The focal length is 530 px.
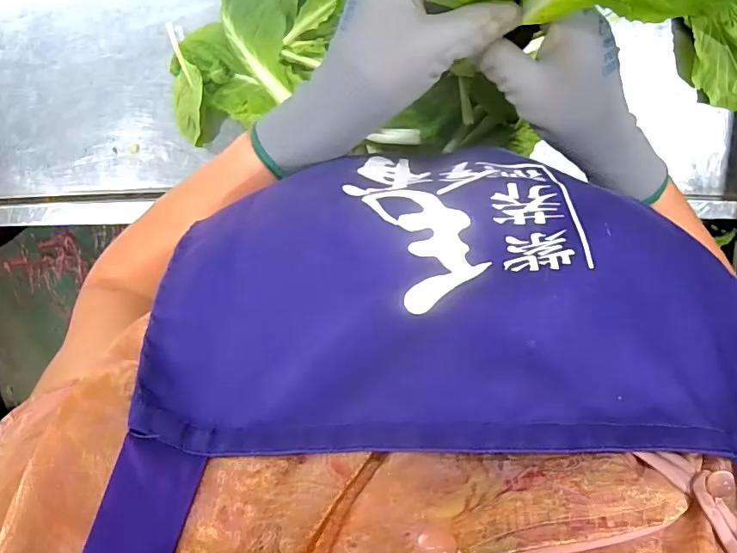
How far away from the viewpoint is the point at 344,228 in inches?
8.91

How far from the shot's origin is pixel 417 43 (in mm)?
252

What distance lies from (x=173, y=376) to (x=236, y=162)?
15.7 centimetres

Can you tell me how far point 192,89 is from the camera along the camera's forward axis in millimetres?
412

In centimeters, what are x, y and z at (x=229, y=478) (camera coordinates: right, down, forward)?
(-4.7, 6.7, 16.3)

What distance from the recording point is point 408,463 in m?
0.155

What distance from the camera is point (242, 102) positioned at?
41.4cm

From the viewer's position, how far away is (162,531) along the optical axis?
0.148 m

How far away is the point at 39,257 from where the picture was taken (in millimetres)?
1347

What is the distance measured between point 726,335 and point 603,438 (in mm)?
79

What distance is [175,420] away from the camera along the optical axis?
0.169 m

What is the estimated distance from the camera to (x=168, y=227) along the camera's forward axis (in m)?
0.317

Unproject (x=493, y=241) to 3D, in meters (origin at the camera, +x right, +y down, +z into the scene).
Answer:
(0.053, -0.015, 0.222)

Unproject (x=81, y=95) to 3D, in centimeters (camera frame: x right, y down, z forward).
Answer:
(-27.4, -16.3, 42.6)
